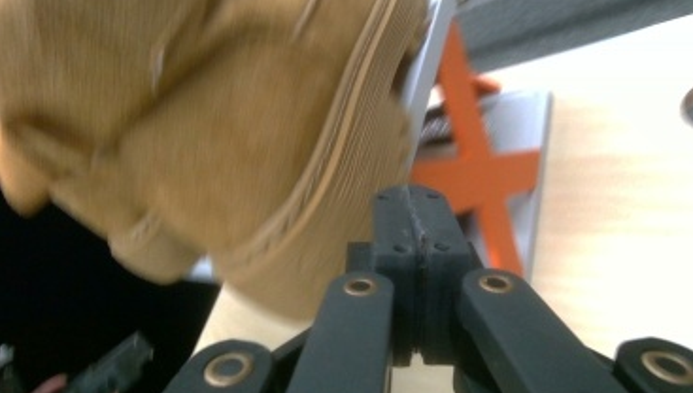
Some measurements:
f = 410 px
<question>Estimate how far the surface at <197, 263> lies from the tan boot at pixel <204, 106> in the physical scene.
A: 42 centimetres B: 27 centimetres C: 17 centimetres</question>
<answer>C: 17 centimetres</answer>
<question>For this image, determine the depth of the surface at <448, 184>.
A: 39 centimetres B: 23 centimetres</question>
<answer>B: 23 centimetres</answer>
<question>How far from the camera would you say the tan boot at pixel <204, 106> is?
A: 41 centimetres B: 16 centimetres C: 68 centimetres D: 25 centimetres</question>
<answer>B: 16 centimetres</answer>
